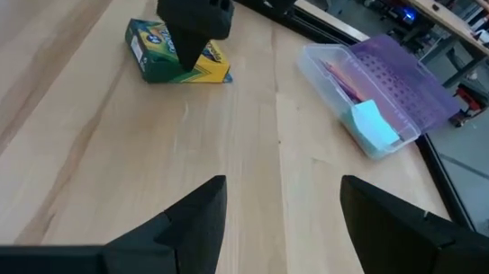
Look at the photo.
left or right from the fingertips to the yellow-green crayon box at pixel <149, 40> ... Left.
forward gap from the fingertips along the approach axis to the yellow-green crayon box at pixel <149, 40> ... 22.1 centimetres.
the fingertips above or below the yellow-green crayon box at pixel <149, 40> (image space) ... Below.
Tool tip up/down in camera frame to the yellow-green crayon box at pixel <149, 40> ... Up.
